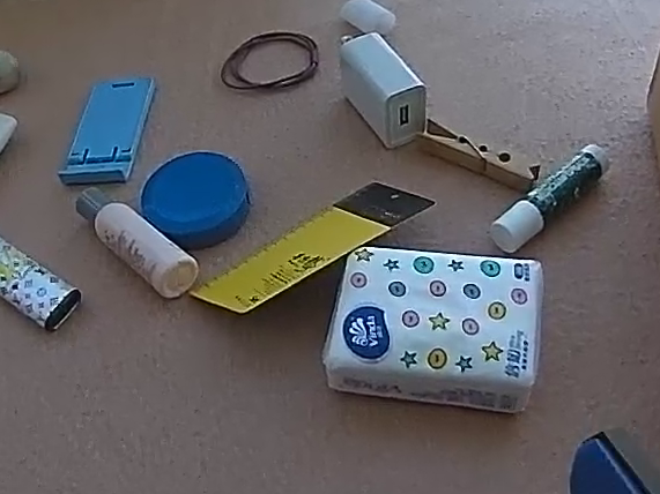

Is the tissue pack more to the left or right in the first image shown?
right
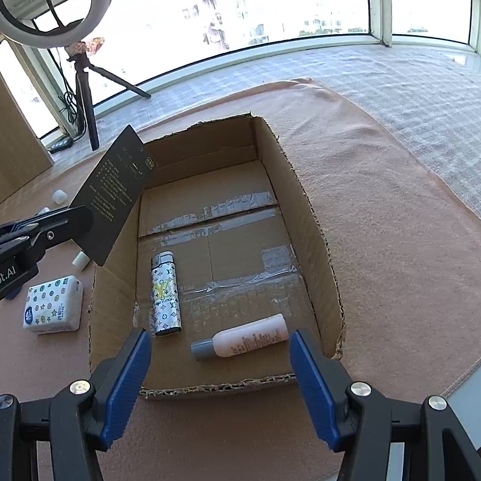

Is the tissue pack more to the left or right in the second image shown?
left
